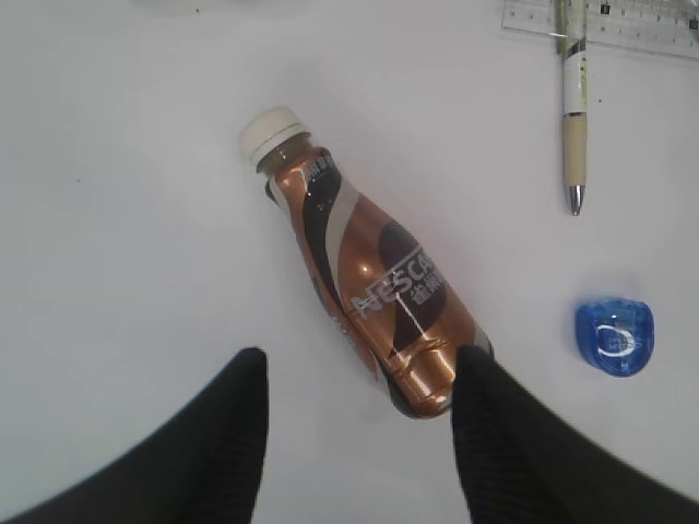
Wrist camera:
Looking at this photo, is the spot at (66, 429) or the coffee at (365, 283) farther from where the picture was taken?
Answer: The spot at (66, 429)
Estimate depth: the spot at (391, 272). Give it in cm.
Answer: 24 cm
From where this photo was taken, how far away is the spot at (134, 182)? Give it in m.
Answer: 0.29 m
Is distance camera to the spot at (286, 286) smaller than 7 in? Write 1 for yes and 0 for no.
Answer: 0
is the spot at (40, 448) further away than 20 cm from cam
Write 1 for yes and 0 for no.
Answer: 1
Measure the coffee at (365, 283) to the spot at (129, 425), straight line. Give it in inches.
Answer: 6 in
